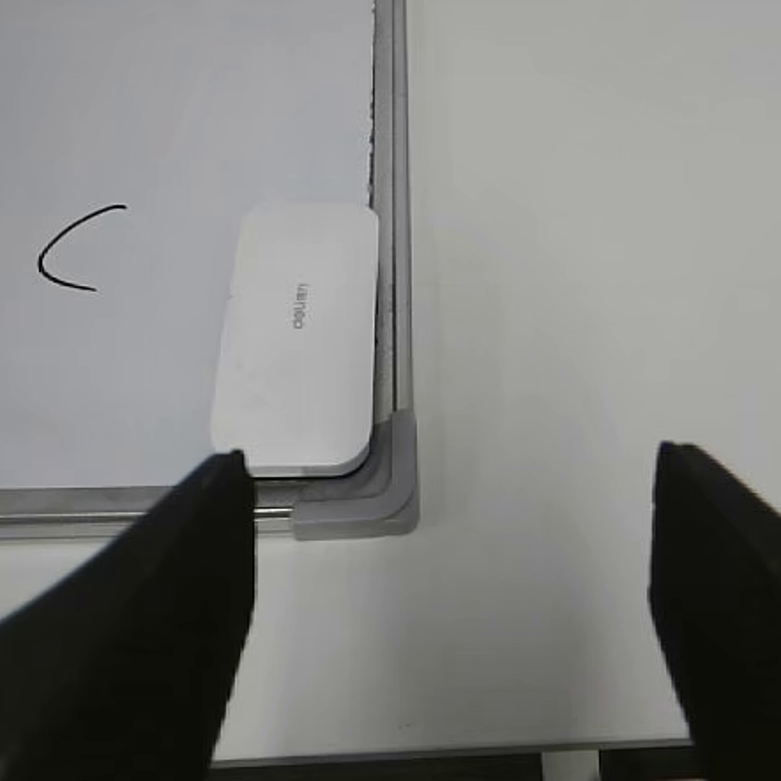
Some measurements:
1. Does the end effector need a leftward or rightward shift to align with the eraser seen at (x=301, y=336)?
left
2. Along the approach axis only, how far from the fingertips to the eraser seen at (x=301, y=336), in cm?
22.1cm
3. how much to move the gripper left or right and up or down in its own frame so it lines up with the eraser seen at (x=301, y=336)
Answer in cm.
left: 5.7cm, then down: 7.7cm
